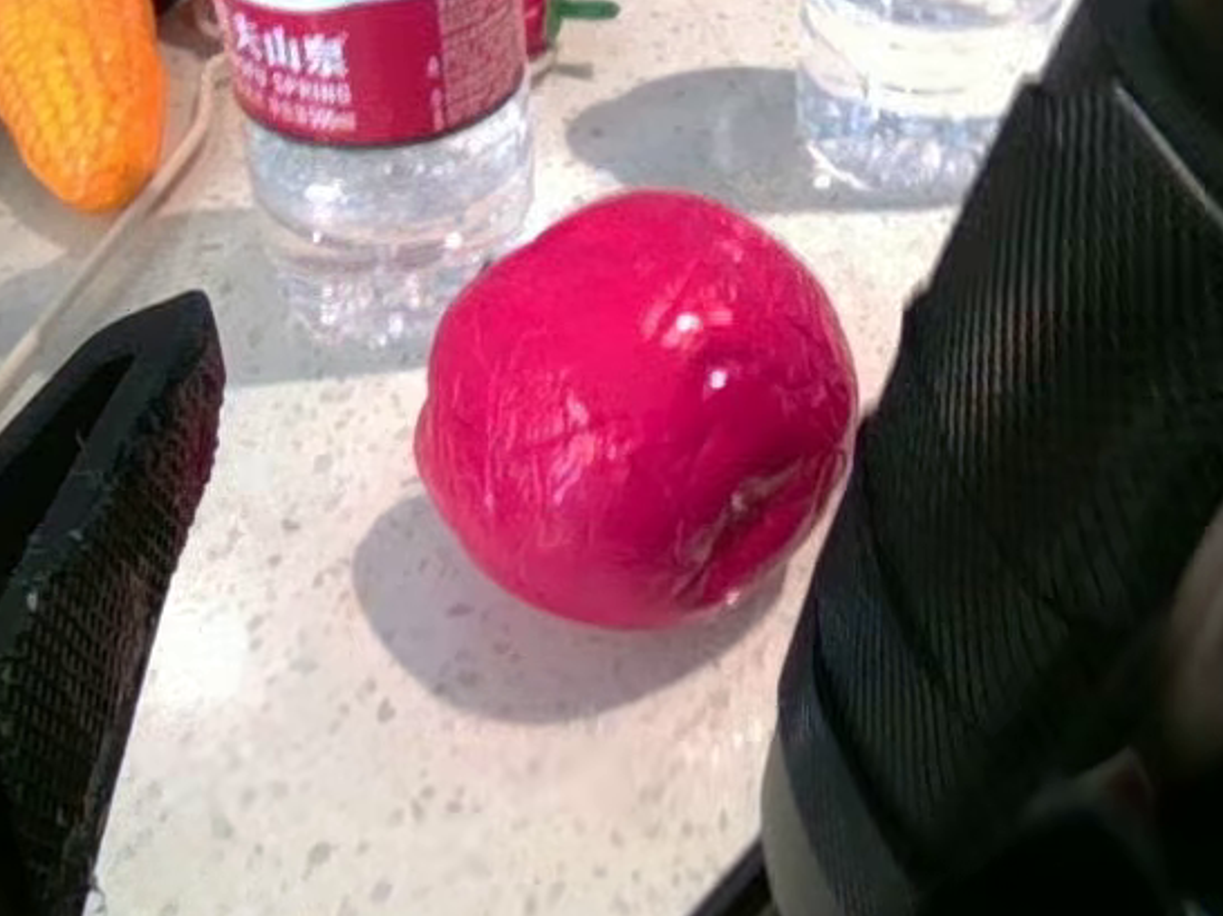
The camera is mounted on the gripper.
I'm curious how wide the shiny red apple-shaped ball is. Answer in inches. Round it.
It's about 3 inches across.
